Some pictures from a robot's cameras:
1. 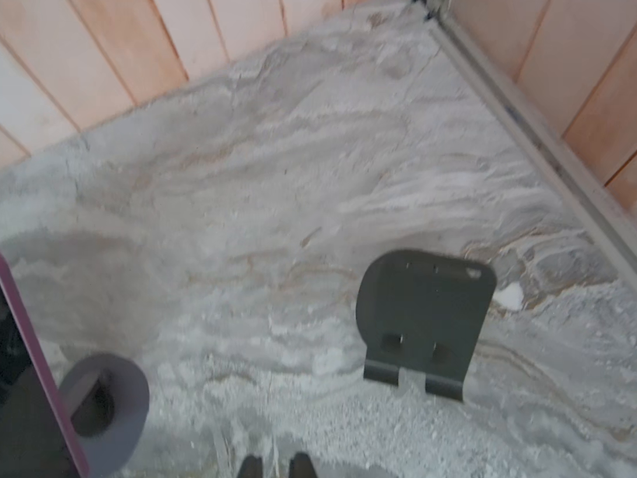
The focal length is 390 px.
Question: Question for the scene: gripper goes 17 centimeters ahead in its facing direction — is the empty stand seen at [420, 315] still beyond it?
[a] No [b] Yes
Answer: a

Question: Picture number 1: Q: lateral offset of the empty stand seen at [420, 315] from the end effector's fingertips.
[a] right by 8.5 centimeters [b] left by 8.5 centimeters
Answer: a

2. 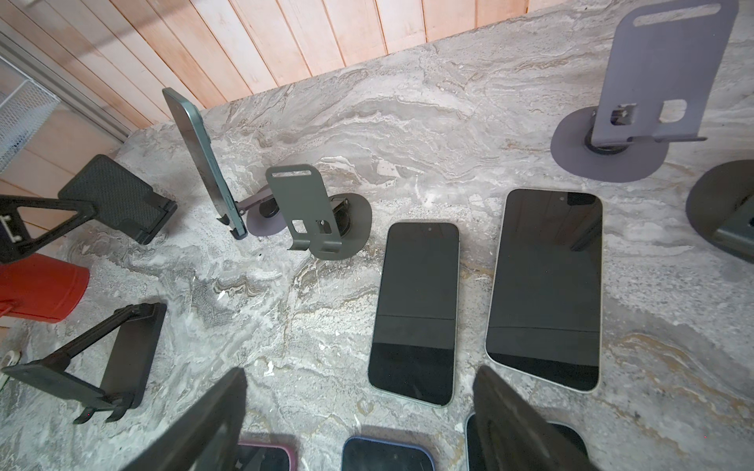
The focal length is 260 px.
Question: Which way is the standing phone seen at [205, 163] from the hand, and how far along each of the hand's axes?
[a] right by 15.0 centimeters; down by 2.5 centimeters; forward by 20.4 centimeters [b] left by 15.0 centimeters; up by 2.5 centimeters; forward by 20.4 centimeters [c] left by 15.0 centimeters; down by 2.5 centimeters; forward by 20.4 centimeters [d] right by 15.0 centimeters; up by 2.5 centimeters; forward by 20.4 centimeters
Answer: b

